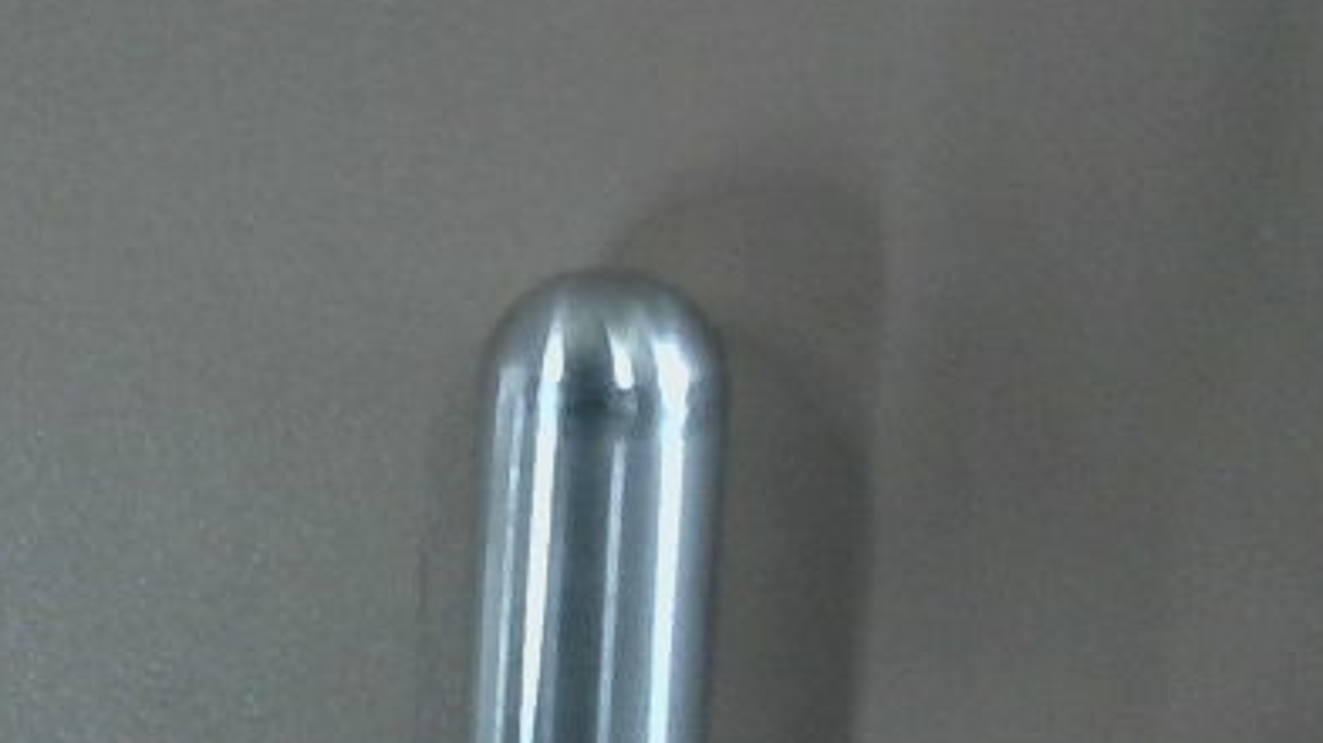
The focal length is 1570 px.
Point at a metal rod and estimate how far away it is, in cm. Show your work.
Pixel: (605, 366)
Opposite edges: (479, 621), (705, 632)
Apparent size = √((705 − 479)² + (632 − 621)²) = 226 px
True size ≈ 2.3 cm
Depth = focal length × true size / apparent size = 1570 × 2.3 / 226 = 16.0 cm
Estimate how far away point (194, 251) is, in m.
0.179
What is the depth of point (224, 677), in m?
0.185
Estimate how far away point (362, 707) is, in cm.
18.0
